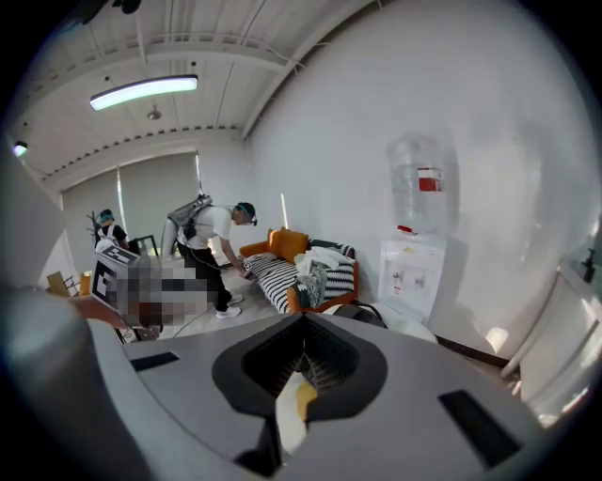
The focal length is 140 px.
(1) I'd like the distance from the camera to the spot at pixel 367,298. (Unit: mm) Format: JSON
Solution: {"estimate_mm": 1103}
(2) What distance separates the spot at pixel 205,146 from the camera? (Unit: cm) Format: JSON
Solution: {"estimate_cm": 203.4}
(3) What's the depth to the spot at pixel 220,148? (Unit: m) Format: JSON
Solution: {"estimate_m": 2.189}
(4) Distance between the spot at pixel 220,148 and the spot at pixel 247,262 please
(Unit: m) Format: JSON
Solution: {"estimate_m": 2.239}
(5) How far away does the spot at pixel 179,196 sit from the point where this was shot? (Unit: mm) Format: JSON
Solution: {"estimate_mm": 2019}
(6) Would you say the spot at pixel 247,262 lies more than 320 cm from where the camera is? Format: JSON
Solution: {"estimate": false}
